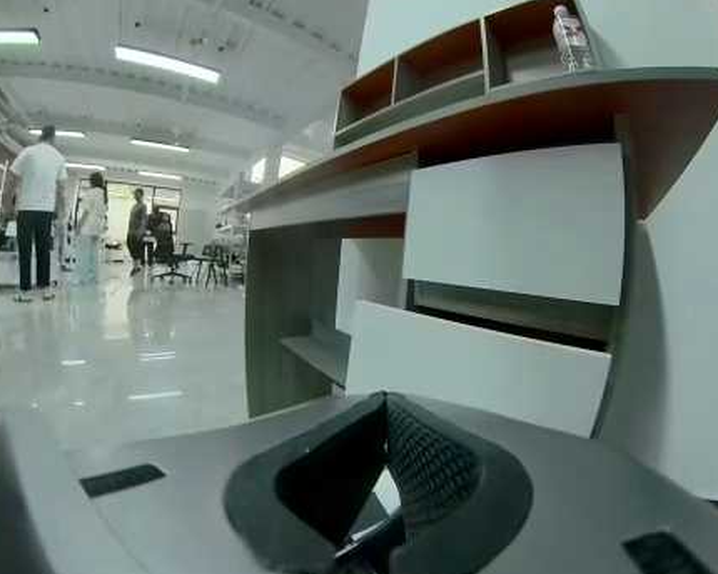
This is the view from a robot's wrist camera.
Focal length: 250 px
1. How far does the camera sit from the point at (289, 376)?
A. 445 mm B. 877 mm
B
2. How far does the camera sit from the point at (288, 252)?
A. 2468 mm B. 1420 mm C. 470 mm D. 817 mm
D
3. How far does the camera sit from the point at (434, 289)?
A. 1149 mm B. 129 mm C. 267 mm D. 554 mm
C
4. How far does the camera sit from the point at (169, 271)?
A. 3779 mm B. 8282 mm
A
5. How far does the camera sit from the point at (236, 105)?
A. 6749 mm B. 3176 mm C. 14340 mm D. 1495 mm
B
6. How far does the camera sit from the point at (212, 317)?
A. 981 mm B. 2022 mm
B
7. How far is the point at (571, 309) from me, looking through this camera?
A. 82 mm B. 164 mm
B
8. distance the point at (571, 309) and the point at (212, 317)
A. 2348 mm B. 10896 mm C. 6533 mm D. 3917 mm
A
